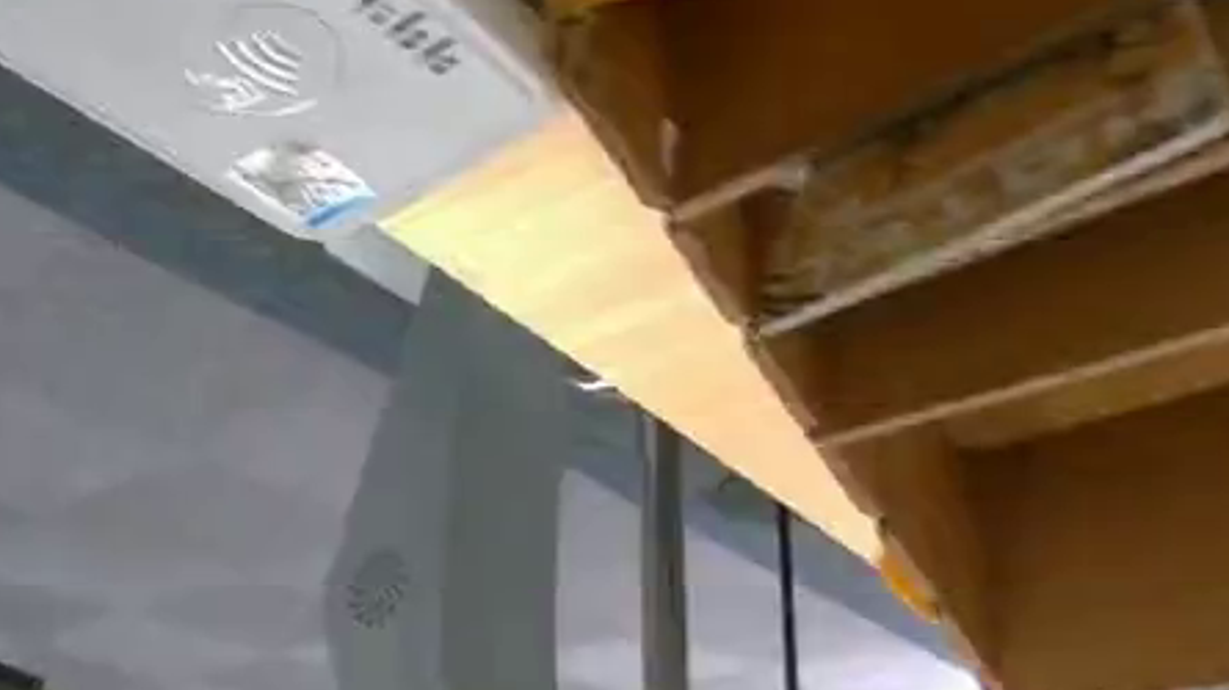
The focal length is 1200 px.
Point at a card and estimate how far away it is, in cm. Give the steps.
Location: (995, 117)
Endpoints: (766, 266), (1222, 61)
Size in the image = √((1222 - 766)² + (266 - 61)²) = 500 px
True size ≈ 6.9 cm
Depth = focal length × true size / size in the image = 1200 × 6.9 / 500 = 16.6 cm
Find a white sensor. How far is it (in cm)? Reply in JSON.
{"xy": [236, 37], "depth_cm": 21.0}
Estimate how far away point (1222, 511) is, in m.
0.23
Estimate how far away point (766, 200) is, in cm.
19.6
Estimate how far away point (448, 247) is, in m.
0.32
